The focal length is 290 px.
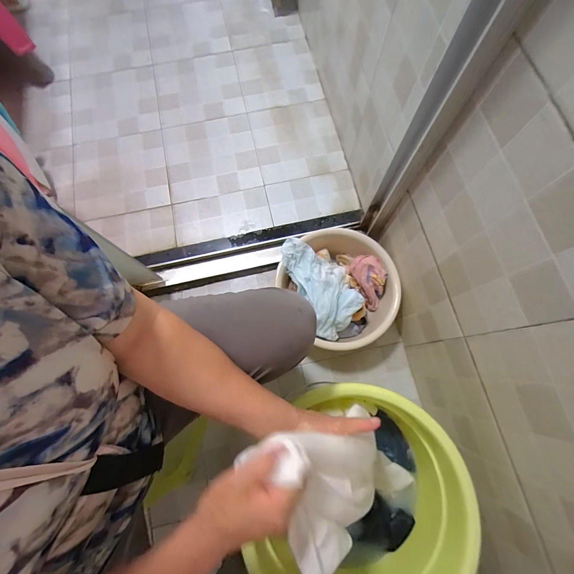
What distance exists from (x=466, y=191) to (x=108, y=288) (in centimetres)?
50.6

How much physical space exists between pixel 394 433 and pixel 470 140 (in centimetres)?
54.8

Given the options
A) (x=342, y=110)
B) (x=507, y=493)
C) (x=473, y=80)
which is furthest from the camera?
(x=342, y=110)

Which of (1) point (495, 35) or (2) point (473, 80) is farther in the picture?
(2) point (473, 80)

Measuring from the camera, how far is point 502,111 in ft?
1.177

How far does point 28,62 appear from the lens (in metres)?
0.927

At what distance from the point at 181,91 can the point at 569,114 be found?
1061 millimetres

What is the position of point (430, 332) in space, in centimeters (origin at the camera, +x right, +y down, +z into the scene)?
(32.4, 10.2, 64.6)

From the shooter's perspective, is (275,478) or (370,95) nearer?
(275,478)

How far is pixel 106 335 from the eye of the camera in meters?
0.272

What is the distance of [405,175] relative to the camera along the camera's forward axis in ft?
1.972

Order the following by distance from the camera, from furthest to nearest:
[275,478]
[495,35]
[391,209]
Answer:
1. [391,209]
2. [495,35]
3. [275,478]

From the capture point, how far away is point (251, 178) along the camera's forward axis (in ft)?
3.050

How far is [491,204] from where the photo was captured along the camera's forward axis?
41.0cm

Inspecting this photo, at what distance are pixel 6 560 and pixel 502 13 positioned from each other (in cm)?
64.7

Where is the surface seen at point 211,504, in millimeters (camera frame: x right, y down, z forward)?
(-69, 198, 260)

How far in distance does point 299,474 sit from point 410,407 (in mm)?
280

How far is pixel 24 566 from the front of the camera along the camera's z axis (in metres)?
0.199

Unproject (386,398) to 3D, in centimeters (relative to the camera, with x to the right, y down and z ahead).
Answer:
(16.6, 18.6, 47.9)

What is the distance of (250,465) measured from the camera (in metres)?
0.272

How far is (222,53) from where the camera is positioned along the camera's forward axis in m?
0.993

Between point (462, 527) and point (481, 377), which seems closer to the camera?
point (462, 527)

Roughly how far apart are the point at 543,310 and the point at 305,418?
0.331 metres
